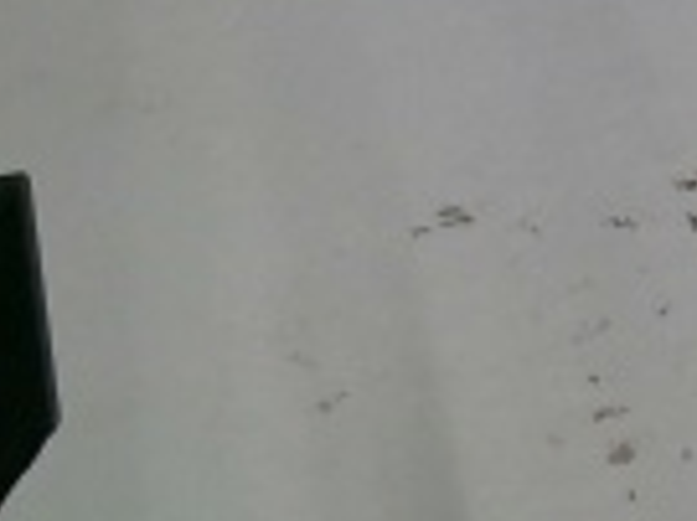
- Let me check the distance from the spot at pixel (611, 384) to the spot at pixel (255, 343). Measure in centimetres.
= 8.6
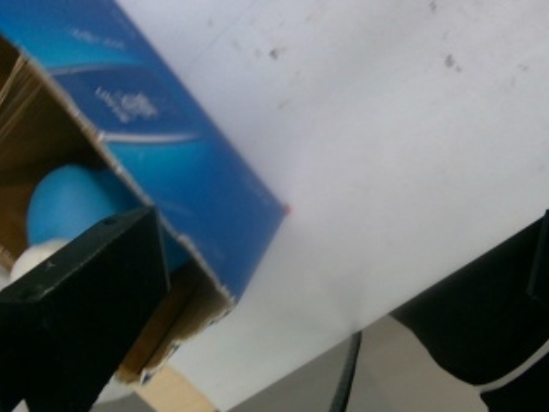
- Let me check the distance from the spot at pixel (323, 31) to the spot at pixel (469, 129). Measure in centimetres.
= 14.7
